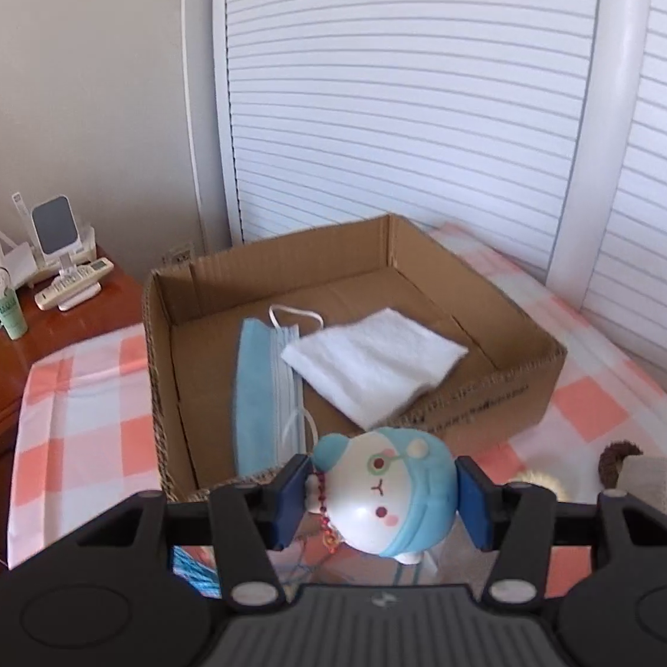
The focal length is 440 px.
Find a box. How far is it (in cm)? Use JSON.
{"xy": [347, 271], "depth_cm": 45.2}
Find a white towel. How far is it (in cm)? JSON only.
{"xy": [370, 367], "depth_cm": 32.6}
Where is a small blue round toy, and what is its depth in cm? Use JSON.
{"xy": [383, 489], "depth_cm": 12.5}
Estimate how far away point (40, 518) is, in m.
0.232
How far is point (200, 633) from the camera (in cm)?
4.8
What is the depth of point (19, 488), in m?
0.252
